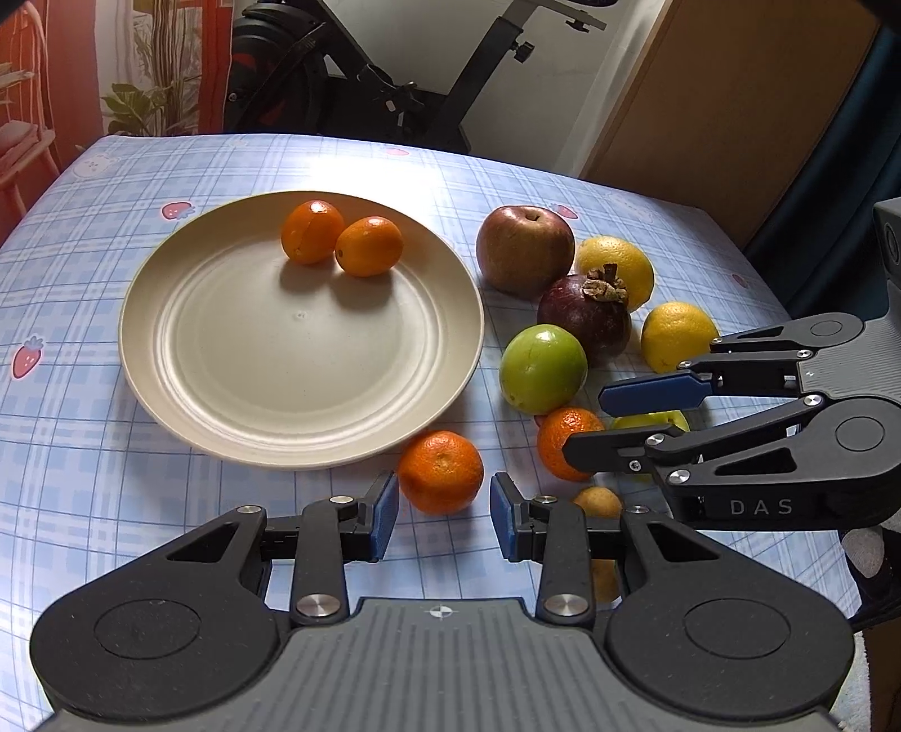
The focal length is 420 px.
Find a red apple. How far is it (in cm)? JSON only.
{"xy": [523, 245], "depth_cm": 24.0}
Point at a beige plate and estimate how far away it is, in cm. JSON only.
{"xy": [273, 362], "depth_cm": 19.7}
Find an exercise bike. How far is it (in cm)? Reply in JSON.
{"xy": [282, 87], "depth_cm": 82.1}
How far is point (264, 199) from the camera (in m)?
0.235
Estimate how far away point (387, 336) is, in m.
0.225
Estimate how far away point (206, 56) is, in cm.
61.7
